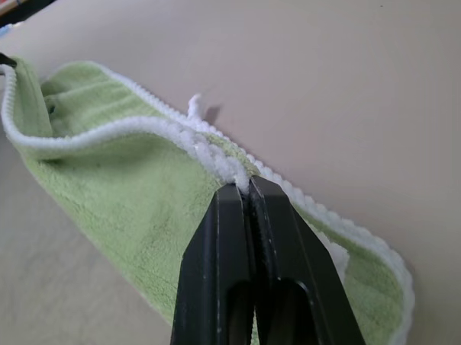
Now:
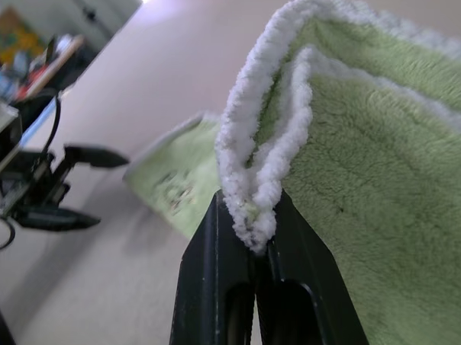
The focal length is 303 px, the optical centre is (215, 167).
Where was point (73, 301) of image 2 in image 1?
out of view
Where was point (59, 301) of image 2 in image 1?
out of view
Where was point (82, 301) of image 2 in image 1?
out of view
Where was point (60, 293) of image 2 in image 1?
out of view
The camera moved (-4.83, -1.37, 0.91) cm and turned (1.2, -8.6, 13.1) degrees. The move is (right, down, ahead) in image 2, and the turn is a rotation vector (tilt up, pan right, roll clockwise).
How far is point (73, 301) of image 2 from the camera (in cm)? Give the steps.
Same point in image 1: out of view, so can't triangulate
Depth by eye ≈ 28.8 cm
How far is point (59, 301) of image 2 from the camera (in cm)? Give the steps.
Same point in image 1: out of view, so can't triangulate
Depth by eye ≈ 29.9 cm
